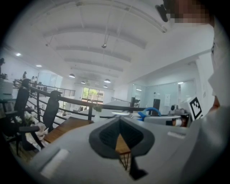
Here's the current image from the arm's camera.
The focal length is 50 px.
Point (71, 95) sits 5.4m from the camera.
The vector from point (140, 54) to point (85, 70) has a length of 5.3m.
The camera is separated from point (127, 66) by 4.1m.
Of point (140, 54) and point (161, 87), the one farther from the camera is point (161, 87).
